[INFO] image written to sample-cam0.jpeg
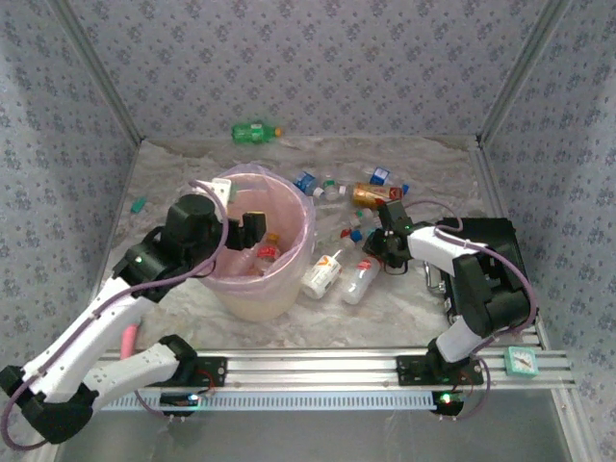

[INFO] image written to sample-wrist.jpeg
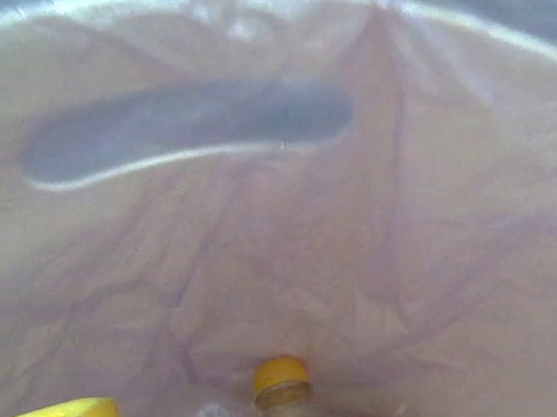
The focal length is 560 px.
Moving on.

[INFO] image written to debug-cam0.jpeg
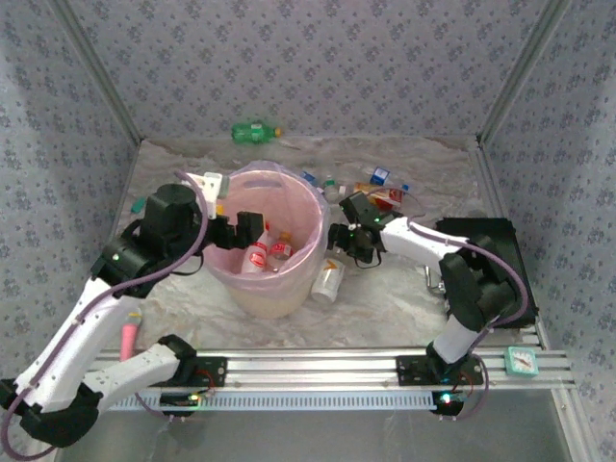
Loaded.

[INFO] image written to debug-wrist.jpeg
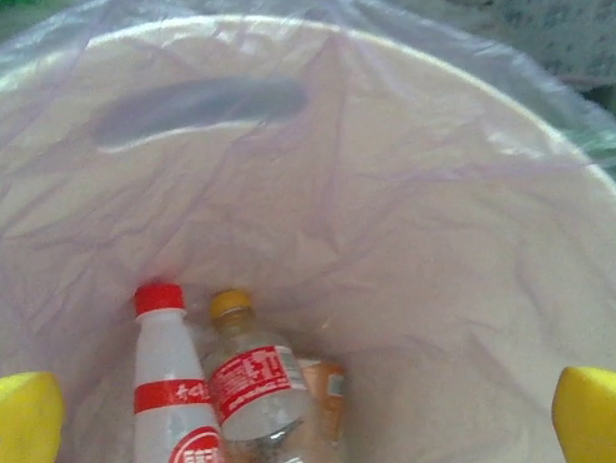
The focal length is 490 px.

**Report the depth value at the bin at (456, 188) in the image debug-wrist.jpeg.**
21.8 cm, roughly.

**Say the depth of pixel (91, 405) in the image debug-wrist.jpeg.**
It's 36.1 cm away.

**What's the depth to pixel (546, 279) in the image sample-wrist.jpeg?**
About 20.3 cm.

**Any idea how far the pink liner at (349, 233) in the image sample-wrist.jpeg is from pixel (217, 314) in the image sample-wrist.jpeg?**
approx 7.8 cm

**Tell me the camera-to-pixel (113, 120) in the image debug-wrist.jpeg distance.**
Its depth is about 16.6 cm.

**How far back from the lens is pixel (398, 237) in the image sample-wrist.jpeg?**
I'd say 21.6 cm.

